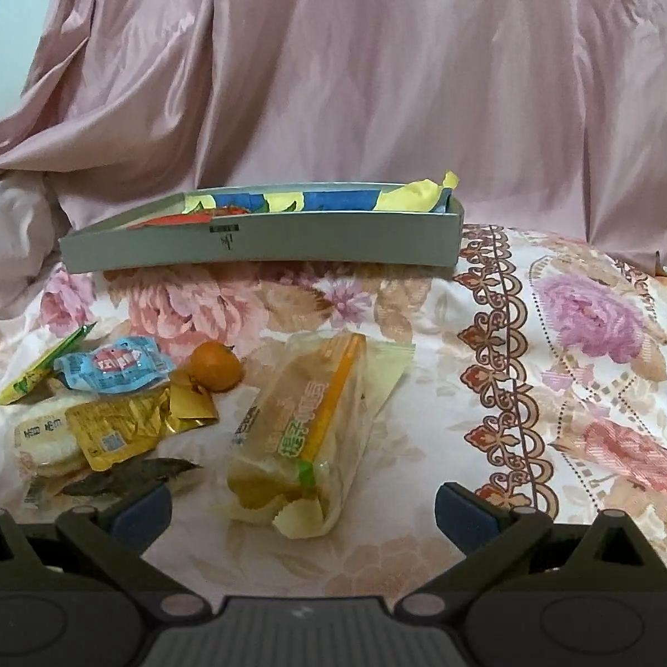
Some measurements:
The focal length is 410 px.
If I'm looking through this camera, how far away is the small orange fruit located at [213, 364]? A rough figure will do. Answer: About 27 cm.
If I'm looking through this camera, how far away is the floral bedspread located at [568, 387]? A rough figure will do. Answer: About 24 cm.
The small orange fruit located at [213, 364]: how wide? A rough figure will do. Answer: Looks like 4 cm.
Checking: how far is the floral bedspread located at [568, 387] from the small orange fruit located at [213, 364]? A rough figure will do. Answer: Best guess: 25 cm.
